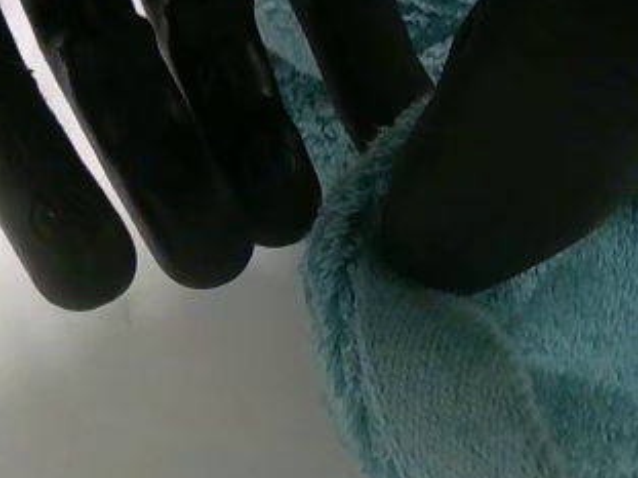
Give me the depth of pixel (120, 392). Use millimetres. Leave out the unit. 273
what depth is pixel (163, 450) at
Use millimetres. Leave out the unit. 255
What is the depth value of pixel (224, 431)? Use millimetres. Leave out the unit. 256
the depth at pixel (107, 419)? Use millimetres. Leave out the unit. 267
In the actual world, pixel (224, 431) is how far from pixel (163, 450)? Use millimetres. Leave out the unit. 21
